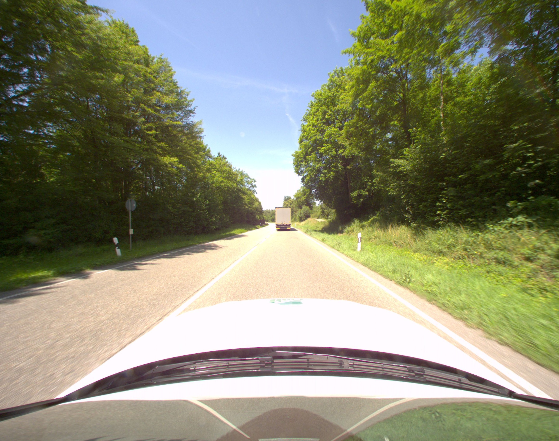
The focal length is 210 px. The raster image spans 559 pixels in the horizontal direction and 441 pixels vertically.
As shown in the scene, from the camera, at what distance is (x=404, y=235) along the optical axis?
10824 millimetres

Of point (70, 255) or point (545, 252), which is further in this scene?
point (70, 255)

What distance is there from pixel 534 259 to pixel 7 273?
15.2 m

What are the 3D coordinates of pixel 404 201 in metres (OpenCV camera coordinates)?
(6.85, -1.00, 11.79)

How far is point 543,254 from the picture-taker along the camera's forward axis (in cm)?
516

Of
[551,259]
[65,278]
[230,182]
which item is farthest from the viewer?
[230,182]

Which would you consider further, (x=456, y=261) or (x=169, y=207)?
(x=169, y=207)

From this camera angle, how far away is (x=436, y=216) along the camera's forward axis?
9690mm

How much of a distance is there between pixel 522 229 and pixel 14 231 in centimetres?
1798

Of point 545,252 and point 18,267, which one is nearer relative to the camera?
point 545,252

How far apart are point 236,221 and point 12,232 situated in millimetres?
36121

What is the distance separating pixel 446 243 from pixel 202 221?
2401 centimetres

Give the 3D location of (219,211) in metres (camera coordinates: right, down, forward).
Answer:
(-10.32, -1.31, 33.92)

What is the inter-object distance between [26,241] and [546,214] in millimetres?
18225

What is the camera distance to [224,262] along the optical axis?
7.95m

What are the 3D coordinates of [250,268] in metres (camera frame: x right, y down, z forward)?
(-1.08, 1.59, 6.86)

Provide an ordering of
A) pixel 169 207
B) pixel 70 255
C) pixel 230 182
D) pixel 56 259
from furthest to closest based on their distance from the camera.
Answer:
1. pixel 230 182
2. pixel 169 207
3. pixel 70 255
4. pixel 56 259

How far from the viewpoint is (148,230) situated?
1690cm

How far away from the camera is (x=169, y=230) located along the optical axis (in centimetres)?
2062

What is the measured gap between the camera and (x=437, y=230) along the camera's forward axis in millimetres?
8298

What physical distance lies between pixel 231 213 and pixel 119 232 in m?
26.8

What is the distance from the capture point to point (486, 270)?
5746 mm

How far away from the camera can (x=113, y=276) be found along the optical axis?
6154 millimetres
